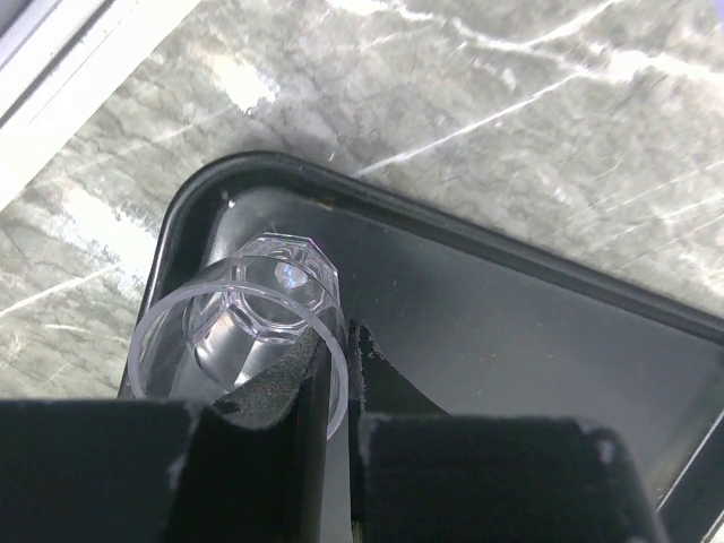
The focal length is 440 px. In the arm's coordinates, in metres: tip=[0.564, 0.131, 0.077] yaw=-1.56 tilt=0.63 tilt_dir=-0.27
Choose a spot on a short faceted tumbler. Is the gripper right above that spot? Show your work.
Short faceted tumbler: pixel (227, 325)
Spot straight below the gripper: (326, 284)
Offset right in the image ≈ -0.039 m
Offset up in the image ≈ -0.006 m
Image right, in the arm's axes = (cos(yaw), sin(yaw)) = (cos(-1.56), sin(-1.56)) = (0.011, -1.000)
Image up, in the arm's axes = (-sin(yaw), cos(yaw)) = (1.000, 0.011)
Move = offset right × image right + offset up × image up = -0.039 × (0.011, -1.000) + (-0.006) × (1.000, 0.011) = (-0.006, 0.039) m
Goal = tip + move = (0.564, 0.131) + (-0.006, 0.039) = (0.558, 0.170) m
Distance to move = √((-0.006)² + 0.039²) = 0.039 m
Lined up (within 0.02 m)? 0.039 ≥ 0.02, so no
